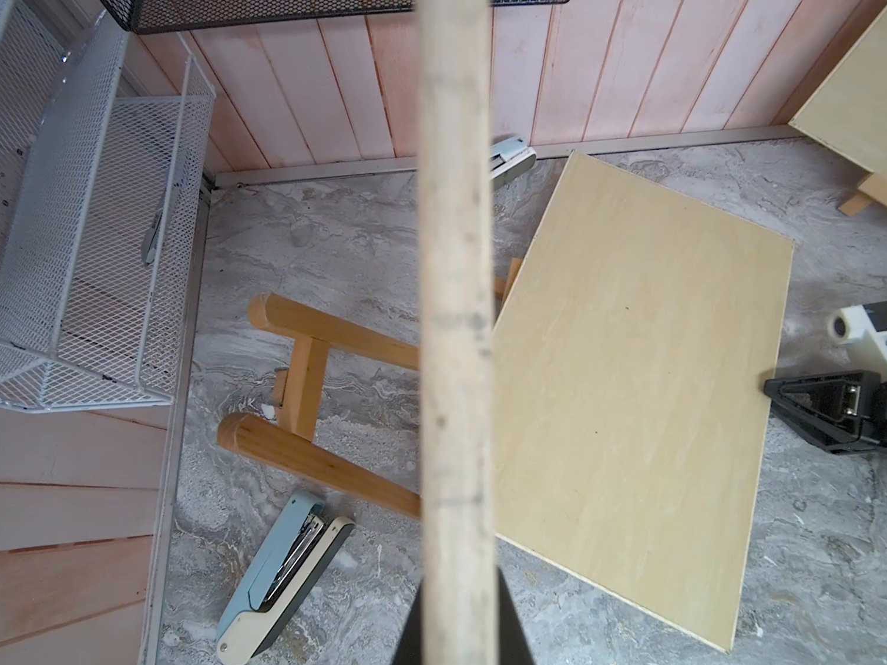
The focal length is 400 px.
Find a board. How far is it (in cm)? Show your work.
Location: (638, 326)
Edge pixels: (598, 585), (660, 186)
Size in the image = √((660 - 598)² + (585 - 186)²) = 404 px
Real size ≈ 42.7 cm
Distance from the camera = focal length · real size / size in the image = 400 · 42.7 / 404 = 42.3 cm
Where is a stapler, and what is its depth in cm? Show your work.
Location: (301, 544)
Edge pixels: (249, 566), (302, 601)
Size in the image = √((302 - 249)² + (601 - 566)²) = 64 px
Real size ≈ 6.2 cm
Distance from the camera = focal length · real size / size in the image = 400 · 6.2 / 64 = 38.8 cm
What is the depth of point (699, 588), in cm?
34.5
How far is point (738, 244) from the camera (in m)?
0.462
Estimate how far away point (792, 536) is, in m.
0.413
